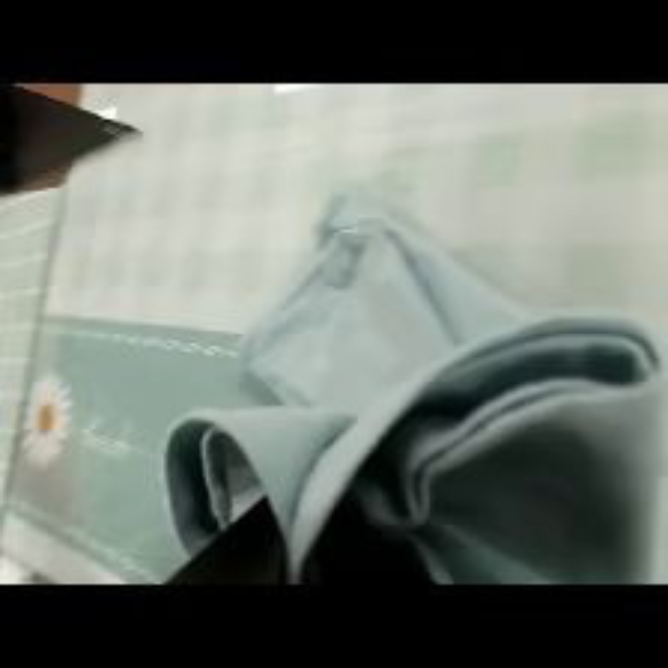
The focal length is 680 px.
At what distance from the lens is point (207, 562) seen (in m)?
0.142

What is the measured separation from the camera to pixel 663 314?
365 mm
